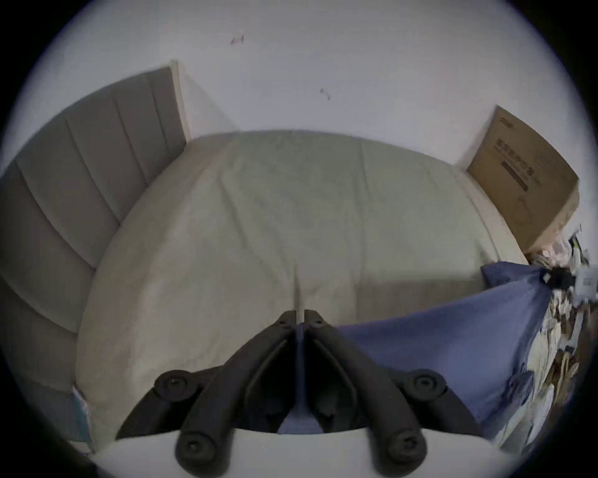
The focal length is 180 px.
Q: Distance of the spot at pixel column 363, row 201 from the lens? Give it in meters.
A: 0.389 m
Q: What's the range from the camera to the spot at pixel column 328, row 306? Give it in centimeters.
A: 24.4 cm
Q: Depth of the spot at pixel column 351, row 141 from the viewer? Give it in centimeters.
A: 62.1 cm
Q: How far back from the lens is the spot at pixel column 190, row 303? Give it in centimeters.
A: 22.9 cm
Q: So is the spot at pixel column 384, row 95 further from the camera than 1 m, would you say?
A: no
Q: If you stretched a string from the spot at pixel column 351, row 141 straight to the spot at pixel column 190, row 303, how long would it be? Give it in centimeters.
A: 73.4 cm
